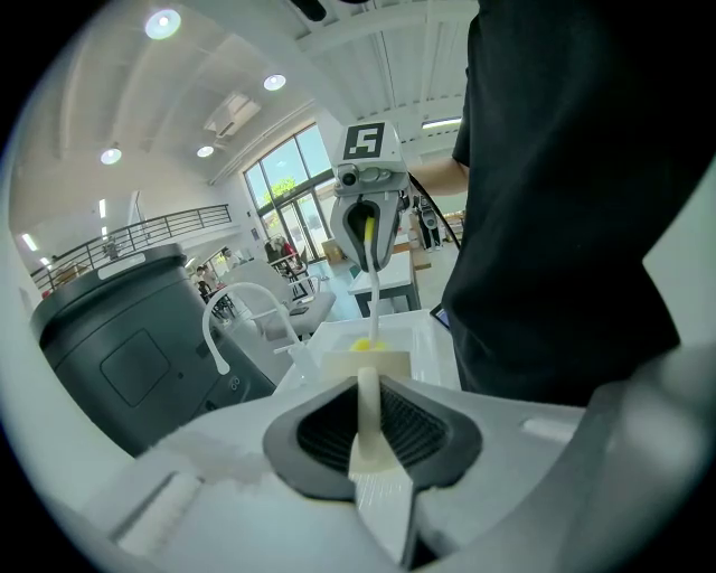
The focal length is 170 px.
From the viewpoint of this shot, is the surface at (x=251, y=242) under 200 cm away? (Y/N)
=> N
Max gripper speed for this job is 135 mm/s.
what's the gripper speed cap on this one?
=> The gripper speed is capped at 135 mm/s.
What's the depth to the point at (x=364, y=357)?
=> It's about 13 cm away.
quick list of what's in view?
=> two grippers, dark bin, white tray, curved white tube, chair, railing, windows, person in black
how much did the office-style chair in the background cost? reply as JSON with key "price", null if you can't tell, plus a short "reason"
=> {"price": null, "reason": "can't tell the price from a photo"}
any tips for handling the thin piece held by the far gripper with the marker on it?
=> Grip it gently and move slowly, since it's thin and could bend or slip out of the jaws.
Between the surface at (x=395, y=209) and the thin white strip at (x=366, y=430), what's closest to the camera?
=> It looks like the thin white strip at (x=366, y=430) is nearer.
